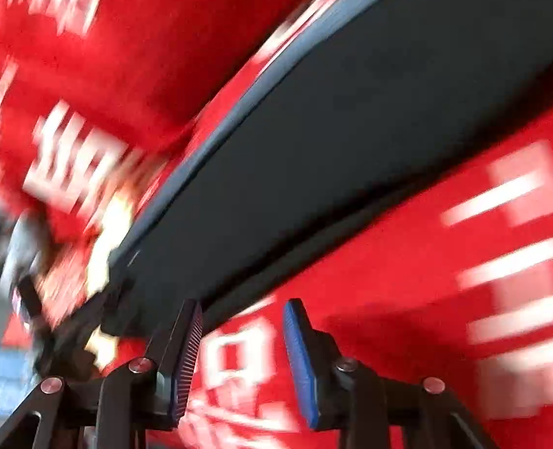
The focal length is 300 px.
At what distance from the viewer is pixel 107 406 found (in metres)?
0.055

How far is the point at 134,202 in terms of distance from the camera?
2.027 ft

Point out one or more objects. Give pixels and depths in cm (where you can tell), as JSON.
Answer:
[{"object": "waistband", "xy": [296, 42]}, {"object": "red cloth", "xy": [442, 290], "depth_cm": 11.9}, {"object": "pants", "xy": [369, 105]}]

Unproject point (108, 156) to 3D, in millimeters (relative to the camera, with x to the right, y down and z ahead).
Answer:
(-346, -145, 550)

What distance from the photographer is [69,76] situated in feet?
1.313

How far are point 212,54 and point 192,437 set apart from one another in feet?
1.600

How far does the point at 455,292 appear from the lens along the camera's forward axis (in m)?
0.114

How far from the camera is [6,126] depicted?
1.535 feet

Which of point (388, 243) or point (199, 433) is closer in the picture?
point (388, 243)

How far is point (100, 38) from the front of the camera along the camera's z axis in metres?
0.328

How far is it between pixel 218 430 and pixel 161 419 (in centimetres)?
22.2

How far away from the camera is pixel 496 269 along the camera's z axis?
0.100 m

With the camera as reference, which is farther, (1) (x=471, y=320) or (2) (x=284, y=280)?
(2) (x=284, y=280)

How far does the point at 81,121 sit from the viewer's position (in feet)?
1.582

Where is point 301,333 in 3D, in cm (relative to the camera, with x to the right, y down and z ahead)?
(0.9, 3.5, 9.3)

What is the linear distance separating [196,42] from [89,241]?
0.734m

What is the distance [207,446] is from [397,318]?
0.253 meters
